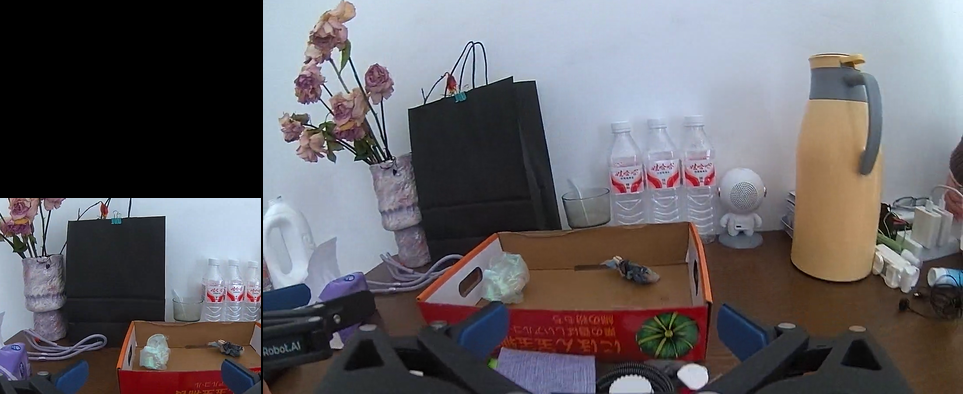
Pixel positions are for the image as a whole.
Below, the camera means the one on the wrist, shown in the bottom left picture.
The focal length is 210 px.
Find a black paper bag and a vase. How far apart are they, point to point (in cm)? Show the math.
Black paper bag: pixel (115, 269), depth ≈ 49.1 cm
Vase: pixel (46, 300), depth ≈ 49.5 cm
Gap across the image ≈ 20.1 cm
Depth gap = 49.5 − 49.1 = 0.4 cm
Total distance = √(gap across the image² + depth gap²) = √(20.1² + 0.4²) = 20.1 cm
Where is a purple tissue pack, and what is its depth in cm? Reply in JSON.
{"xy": [7, 362], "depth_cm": 27.3}
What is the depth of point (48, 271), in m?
0.484
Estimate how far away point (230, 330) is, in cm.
51.0
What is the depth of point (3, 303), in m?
0.609
